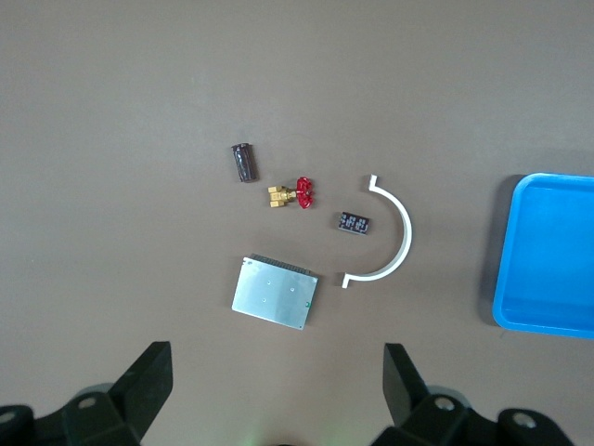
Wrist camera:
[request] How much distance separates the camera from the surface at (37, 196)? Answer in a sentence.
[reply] The surface at (37, 196) appears at a camera distance of 0.660m.
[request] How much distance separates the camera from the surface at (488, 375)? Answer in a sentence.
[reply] The surface at (488, 375) appears at a camera distance of 0.646m.
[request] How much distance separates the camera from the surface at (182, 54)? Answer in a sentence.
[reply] The surface at (182, 54) appears at a camera distance of 0.602m.
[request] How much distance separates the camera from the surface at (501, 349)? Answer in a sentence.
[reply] The surface at (501, 349) appears at a camera distance of 0.637m.
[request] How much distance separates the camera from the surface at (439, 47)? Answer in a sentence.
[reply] The surface at (439, 47) appears at a camera distance of 0.569m.
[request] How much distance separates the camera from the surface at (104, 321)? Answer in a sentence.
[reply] The surface at (104, 321) appears at a camera distance of 0.689m.
